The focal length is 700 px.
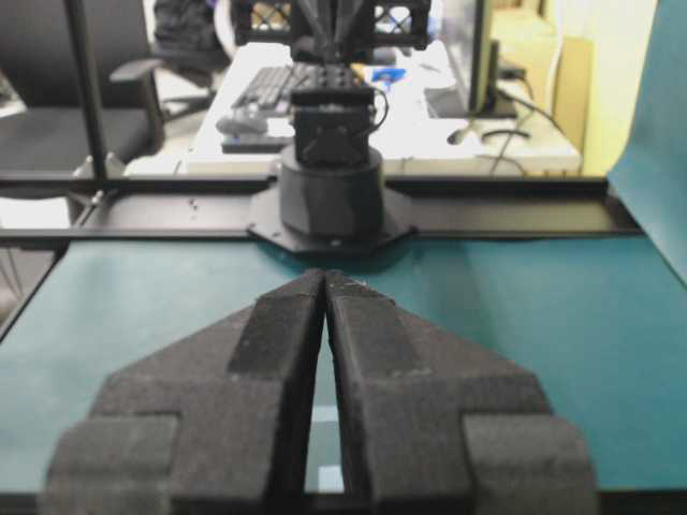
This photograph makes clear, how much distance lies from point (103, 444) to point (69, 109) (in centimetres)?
209.9

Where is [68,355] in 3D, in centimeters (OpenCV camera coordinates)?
(-23.0, 7.4, 59.1)

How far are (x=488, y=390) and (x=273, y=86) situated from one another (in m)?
1.365

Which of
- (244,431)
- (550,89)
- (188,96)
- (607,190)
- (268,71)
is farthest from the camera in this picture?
(188,96)

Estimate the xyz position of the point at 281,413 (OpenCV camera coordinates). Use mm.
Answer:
(-7, 18, 87)

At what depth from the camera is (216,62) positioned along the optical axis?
309.7cm

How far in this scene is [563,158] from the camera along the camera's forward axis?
109.0cm

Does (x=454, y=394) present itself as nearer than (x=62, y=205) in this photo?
Yes

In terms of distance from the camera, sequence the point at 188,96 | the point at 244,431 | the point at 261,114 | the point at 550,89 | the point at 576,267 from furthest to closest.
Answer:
the point at 188,96 > the point at 550,89 > the point at 261,114 > the point at 576,267 > the point at 244,431

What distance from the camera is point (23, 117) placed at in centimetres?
192.0

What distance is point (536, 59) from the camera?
1712mm

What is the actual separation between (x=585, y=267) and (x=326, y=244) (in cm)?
27.1

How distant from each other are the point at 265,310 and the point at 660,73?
27.74 inches

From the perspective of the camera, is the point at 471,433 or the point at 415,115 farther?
the point at 415,115

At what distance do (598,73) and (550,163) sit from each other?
774 millimetres

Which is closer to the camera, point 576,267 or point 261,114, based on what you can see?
point 576,267

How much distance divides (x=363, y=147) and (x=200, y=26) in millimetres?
2606

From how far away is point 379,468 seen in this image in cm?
7.9

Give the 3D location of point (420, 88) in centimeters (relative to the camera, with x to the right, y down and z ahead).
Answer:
(16.3, -36.1, 140.2)

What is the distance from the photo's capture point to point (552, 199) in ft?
2.888

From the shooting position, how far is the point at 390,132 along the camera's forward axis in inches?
45.93

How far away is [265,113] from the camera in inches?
48.63

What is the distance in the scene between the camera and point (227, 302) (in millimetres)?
664
